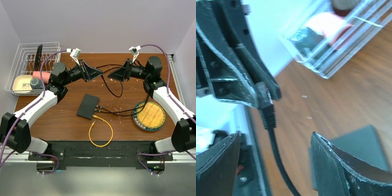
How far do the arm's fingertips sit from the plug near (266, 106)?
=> 0.03 m.
